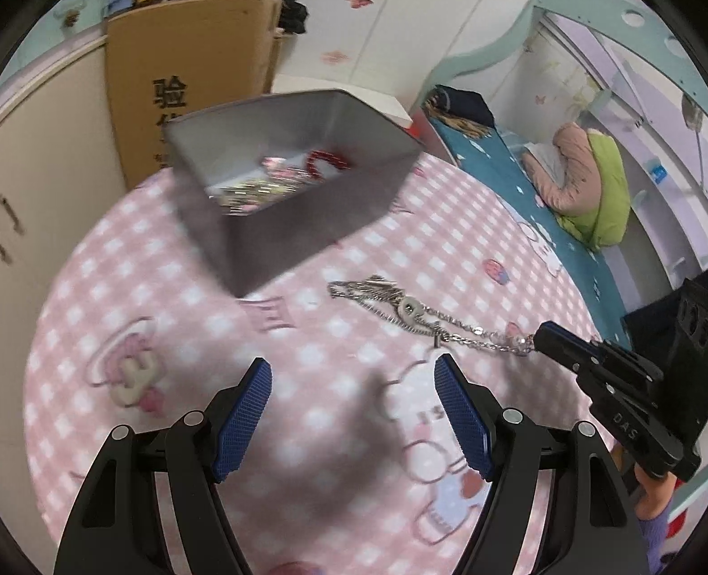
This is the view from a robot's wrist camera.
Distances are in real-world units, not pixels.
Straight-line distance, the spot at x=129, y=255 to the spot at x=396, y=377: 18.5 cm.
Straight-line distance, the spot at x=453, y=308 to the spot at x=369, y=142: 14.1 cm.
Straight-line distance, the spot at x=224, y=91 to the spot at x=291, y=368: 74.1 cm.
